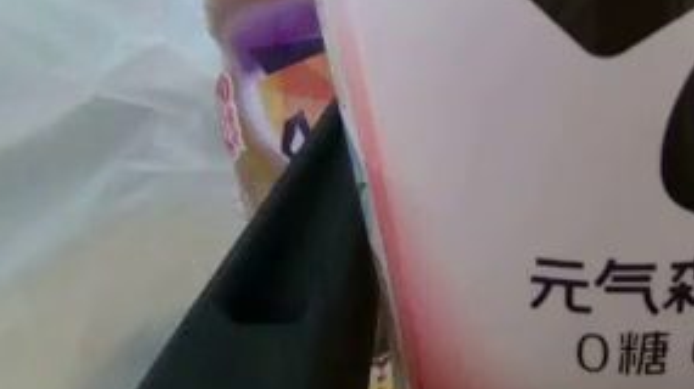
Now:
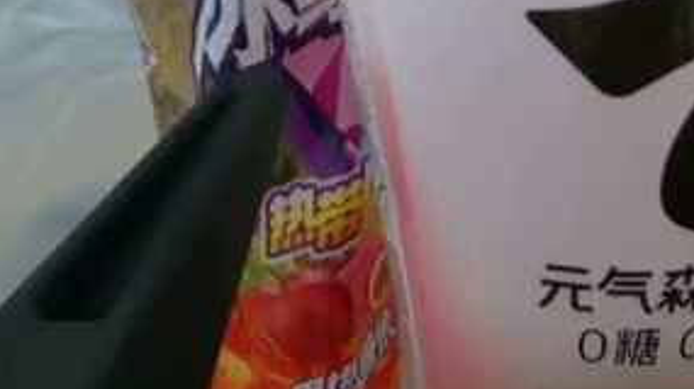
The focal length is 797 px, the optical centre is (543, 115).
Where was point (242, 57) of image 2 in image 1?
hidden
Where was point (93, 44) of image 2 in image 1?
[187, 186]
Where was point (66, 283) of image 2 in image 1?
on the gripper
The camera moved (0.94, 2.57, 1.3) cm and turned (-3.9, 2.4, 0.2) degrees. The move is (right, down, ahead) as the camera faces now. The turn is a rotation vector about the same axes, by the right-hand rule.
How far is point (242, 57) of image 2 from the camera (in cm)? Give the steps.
Match in image 1: hidden, so can't triangulate
Depth by eye ~ 14.5 cm
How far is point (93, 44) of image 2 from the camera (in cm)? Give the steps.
Match in image 1: (187, 186)
Lens distortion: small
Corrected for the turn = (187, 186) rotated by (3.9, -2.4, -0.2) degrees = (148, 134)
Disparity in y = 134 - 44 = 90 px
Pixels from centre = 134 - 115 = 19 px
Depth = (focal length * move down - pixels from centre * move ahead) / disparity = (797 * 2.57 - 19 * 1.3) / 90 = (2048.29 - 24.7) / 90 = 2023.59 / 90 = 22.5 cm
